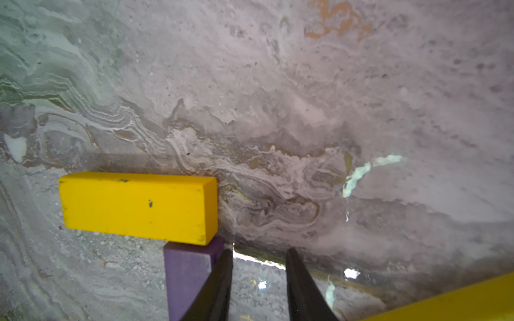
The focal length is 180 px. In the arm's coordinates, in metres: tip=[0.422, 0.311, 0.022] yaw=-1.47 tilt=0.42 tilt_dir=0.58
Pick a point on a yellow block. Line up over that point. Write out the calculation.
Yellow block: pixel (142, 205)
Going straight down, the gripper lands at: (260, 253)
Offset right in the image: about -0.059 m
Offset up in the image: about 0.027 m
Image right, in the arm's axes = (cos(yaw), sin(yaw)) = (cos(-1.47), sin(-1.47)) = (0.101, -0.995)
Image up, in the arm's axes = (-sin(yaw), cos(yaw)) = (0.995, 0.101)
Move = offset right * image right + offset up * image up = -0.059 * (0.101, -0.995) + 0.027 * (0.995, 0.101) = (0.021, 0.061) m
Target = tip + move = (0.422, 0.311) + (0.021, 0.061) = (0.443, 0.372) m
Distance to move = sqrt(0.021^2 + 0.061^2) = 0.065 m
Lined up already (within 0.02 m)? 0.065 >= 0.02, so no
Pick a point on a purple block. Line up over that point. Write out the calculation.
Purple block: pixel (190, 261)
Going straight down, the gripper lands at: (260, 253)
Offset right in the image: about -0.033 m
Offset up in the image: about 0.001 m
Image right, in the arm's axes = (cos(yaw), sin(yaw)) = (cos(-1.47), sin(-1.47)) = (0.101, -0.995)
Image up, in the arm's axes = (-sin(yaw), cos(yaw)) = (0.995, 0.101)
Move = offset right * image right + offset up * image up = -0.033 * (0.101, -0.995) + 0.001 * (0.995, 0.101) = (-0.002, 0.033) m
Target = tip + move = (0.422, 0.311) + (-0.002, 0.033) = (0.420, 0.344) m
Distance to move = sqrt((-0.002)^2 + 0.033^2) = 0.033 m
Lined up already (within 0.02 m)? 0.033 >= 0.02, so no
